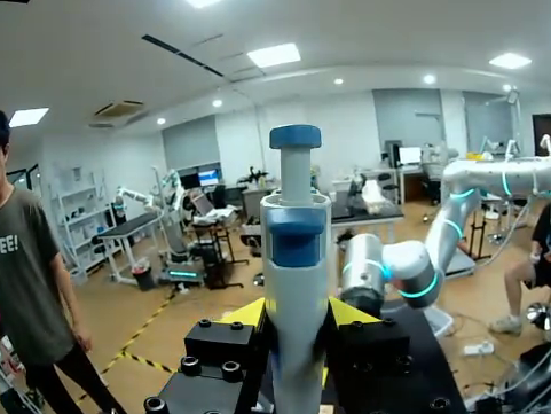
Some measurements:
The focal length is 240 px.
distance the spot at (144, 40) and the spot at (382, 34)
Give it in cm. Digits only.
254.0
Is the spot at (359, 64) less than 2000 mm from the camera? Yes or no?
No.
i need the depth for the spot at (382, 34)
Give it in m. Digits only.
2.124
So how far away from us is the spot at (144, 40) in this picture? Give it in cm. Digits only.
159.4
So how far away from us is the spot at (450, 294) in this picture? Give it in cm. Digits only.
165.1
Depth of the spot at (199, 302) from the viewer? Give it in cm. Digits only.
234.1
